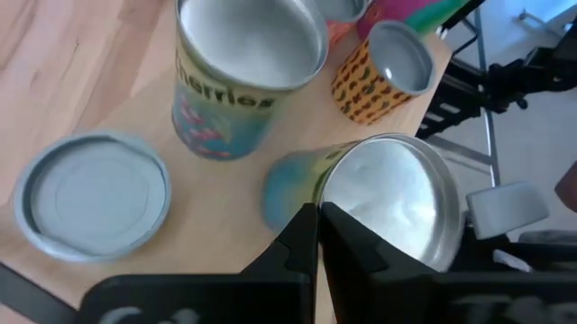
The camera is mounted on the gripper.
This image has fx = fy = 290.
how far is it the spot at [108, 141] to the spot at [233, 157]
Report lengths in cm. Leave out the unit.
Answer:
7.0
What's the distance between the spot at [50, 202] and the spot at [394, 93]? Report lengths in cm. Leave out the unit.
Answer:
21.2
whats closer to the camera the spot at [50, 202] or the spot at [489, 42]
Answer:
spot at [50, 202]
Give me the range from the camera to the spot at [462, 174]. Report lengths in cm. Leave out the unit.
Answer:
170.3
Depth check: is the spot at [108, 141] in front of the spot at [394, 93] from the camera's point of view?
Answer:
yes
